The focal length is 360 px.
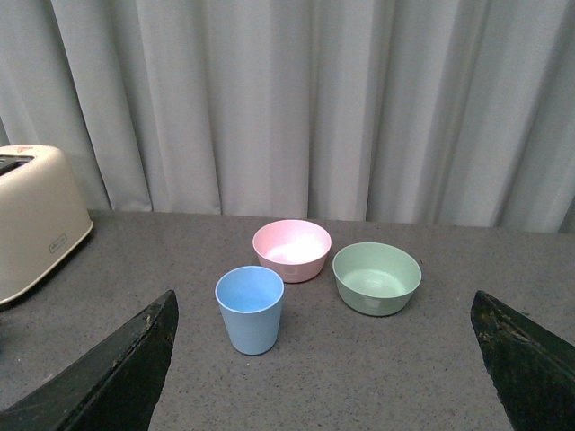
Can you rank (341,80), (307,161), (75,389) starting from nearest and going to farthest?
(75,389) < (341,80) < (307,161)

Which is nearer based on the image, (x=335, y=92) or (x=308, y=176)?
(x=335, y=92)

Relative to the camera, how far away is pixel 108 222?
2.269ft

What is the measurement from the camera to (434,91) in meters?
0.568

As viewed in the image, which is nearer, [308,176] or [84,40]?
[84,40]

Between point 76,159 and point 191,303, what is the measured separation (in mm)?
388

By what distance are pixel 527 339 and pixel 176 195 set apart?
0.678 metres

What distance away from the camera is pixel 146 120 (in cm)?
63.5

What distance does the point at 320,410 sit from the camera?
0.365 metres

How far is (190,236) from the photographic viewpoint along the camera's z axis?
0.647 metres

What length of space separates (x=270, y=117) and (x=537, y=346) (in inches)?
21.97

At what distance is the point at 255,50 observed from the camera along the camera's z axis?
543mm

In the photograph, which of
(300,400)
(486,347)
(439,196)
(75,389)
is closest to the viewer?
(75,389)

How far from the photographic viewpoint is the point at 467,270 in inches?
22.10

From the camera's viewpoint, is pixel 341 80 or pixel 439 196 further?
pixel 439 196

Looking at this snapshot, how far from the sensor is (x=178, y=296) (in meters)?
0.513

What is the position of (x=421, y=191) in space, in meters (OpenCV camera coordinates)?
(0.249, -0.052, 0.666)

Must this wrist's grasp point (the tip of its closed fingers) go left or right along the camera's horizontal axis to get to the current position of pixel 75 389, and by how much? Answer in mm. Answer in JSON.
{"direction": "left", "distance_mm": 46}

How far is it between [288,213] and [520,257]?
409 mm

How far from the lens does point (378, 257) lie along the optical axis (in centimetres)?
54.2

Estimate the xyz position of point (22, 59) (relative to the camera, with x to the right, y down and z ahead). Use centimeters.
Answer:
(-41.9, -25.3, 55.8)

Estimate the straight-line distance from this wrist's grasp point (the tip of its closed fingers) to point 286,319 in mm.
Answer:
390

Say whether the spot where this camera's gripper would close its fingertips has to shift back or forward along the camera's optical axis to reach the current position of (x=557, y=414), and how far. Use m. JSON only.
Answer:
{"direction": "back", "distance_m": 0.028}

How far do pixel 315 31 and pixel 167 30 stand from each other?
22.5 cm

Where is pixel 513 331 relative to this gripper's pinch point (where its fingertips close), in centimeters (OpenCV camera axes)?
(4.5, 0.4, -1.8)

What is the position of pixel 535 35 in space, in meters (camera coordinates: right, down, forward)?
(0.361, -0.269, 0.517)

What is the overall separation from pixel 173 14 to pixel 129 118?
20.2cm
